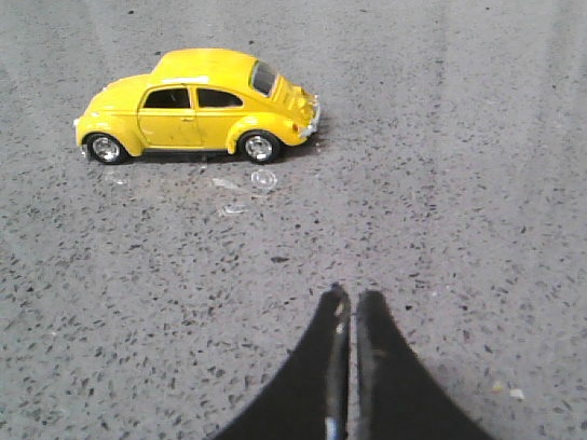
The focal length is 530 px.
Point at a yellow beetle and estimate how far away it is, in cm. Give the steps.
Position in the image: (207, 99)
Opposite edges: (89, 106), (318, 106)
Apparent span = 318 - 89 = 229 px
Actual span ≈ 10.4 cm
Depth = focal length * actual span / apparent span = 530 * 10.4 / 229 = 24.1 cm
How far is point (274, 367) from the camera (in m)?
0.156
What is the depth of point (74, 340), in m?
0.168
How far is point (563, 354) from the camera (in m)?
0.155
